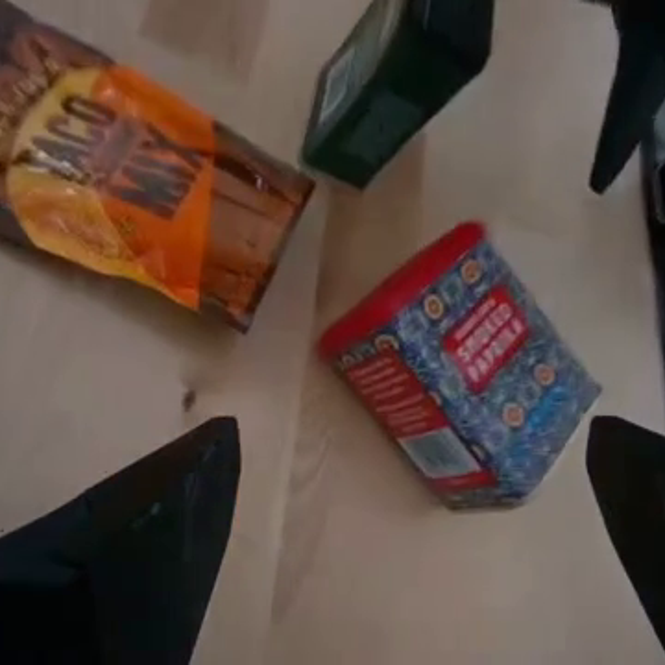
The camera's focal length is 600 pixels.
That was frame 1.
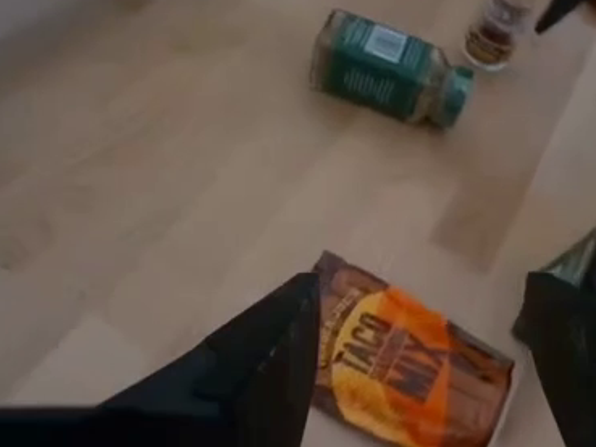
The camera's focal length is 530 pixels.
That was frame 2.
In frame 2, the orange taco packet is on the right.
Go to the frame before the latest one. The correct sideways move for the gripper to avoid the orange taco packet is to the right.
